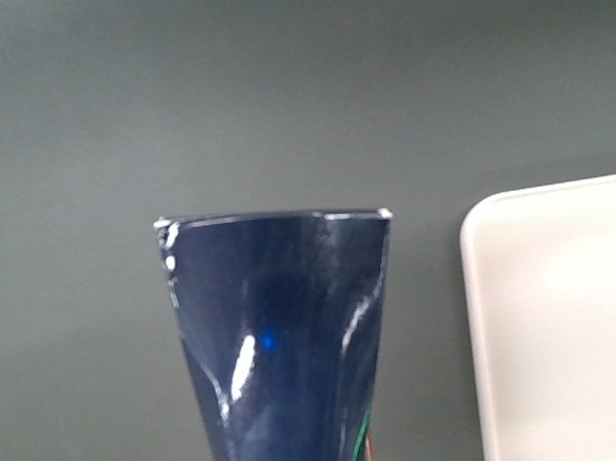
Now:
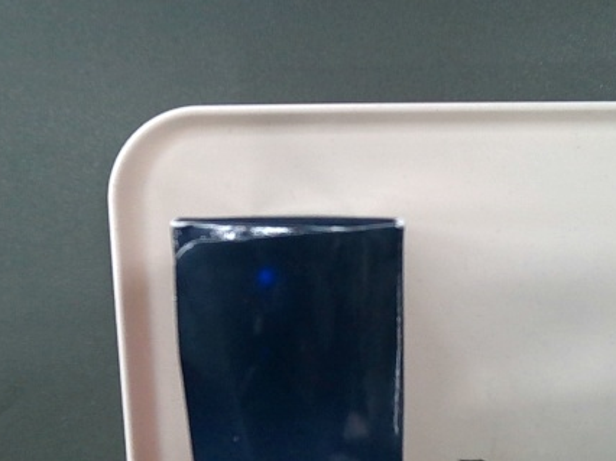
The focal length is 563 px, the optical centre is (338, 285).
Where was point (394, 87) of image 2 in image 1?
[563, 176]
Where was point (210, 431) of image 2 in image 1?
moved
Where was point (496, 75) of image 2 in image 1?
[610, 165]
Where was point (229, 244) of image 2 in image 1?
moved
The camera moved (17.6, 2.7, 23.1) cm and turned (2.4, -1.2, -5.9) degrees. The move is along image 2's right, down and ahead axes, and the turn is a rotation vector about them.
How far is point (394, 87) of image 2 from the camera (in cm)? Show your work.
Match in image 1: (563, 176)
Lens distortion: small
With the camera's turn undone = (563, 176) rotated by (-2.4, 1.2, 5.9) degrees = (584, 224)
Parallax in x = 584 - 394 = 190 px
Pixels from centre = 584 - 338 = 246 px
Depth = (focal length · move right - pixels from centre · move ahead) / parallax = (563 · 17.6 - 246 · 23.1) / 190 = (9908.8 - 5682.6) / 190 = 4226.2 / 190 = 22.2 cm
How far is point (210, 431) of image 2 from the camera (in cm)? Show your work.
Match in image 1: it moved, so can't triangulate
Depth by eye ≈ 16.1 cm
